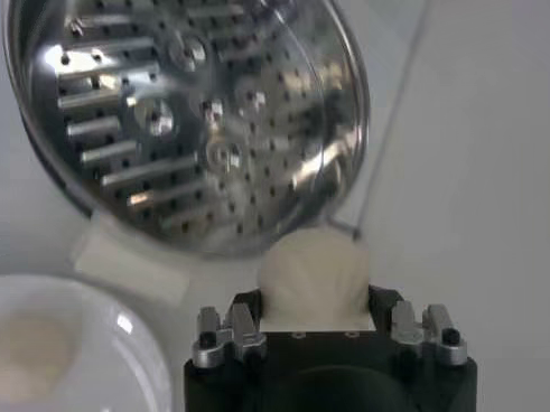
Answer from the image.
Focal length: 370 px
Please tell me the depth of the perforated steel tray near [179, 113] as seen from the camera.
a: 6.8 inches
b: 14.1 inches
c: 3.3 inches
b: 14.1 inches
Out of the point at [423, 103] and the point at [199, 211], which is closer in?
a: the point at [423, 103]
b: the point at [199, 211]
b: the point at [199, 211]
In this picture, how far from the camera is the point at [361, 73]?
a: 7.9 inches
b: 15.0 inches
b: 15.0 inches
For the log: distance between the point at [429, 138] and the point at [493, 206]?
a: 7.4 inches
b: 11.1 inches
a: 7.4 inches
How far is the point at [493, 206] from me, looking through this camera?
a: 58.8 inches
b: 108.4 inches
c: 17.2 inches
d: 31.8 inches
c: 17.2 inches
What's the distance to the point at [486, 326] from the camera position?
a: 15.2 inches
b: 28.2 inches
a: 15.2 inches
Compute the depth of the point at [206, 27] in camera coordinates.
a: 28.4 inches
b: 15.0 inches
b: 15.0 inches
